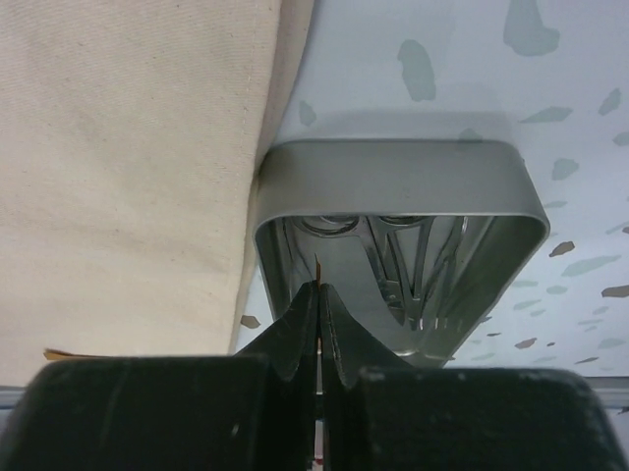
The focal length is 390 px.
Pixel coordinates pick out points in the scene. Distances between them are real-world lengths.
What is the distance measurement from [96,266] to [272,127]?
12.1 centimetres

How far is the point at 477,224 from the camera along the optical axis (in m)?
0.153

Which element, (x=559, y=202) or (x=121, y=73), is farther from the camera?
(x=559, y=202)

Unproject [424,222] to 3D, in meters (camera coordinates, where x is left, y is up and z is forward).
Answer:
(-0.039, 0.007, 0.147)

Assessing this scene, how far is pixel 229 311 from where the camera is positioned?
21.7cm

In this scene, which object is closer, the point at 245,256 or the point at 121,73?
the point at 121,73

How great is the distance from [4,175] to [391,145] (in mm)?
131

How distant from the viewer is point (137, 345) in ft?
0.887

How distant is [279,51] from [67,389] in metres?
0.086

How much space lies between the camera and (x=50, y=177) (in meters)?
0.131

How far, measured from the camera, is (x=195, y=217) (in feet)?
0.478

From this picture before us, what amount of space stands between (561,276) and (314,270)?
122 mm

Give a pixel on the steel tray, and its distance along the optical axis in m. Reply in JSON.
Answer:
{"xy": [394, 157], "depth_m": 0.117}

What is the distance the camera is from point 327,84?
10.4cm

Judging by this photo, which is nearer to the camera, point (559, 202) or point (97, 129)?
point (97, 129)

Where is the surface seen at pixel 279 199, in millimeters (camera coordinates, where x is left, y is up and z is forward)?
(12, 12, 109)

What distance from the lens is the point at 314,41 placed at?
0.309 ft

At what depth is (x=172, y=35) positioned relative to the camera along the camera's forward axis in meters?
0.091
